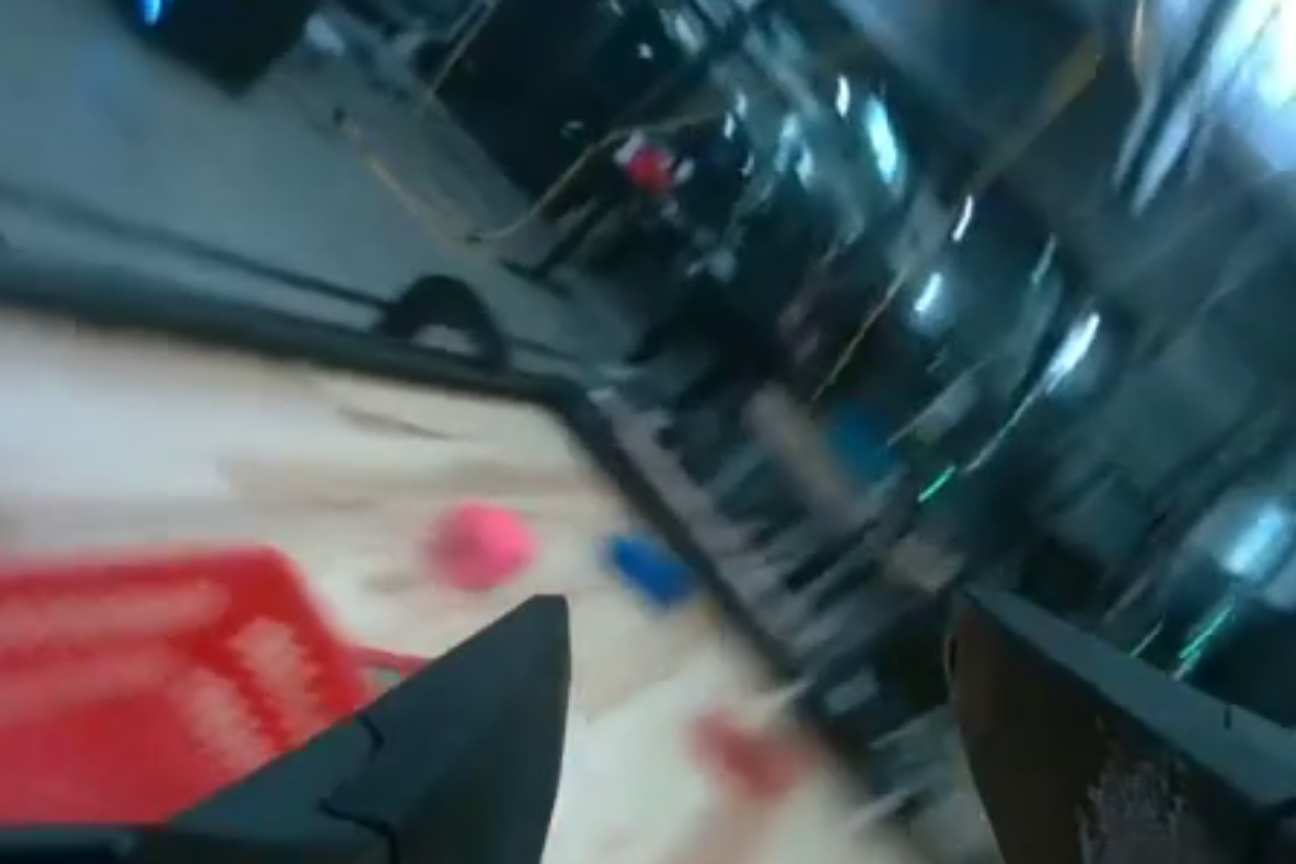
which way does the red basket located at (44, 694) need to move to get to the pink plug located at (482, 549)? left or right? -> right
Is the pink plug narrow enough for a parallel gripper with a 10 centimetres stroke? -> Yes.
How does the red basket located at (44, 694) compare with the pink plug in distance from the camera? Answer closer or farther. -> closer
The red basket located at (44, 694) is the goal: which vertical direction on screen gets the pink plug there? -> down
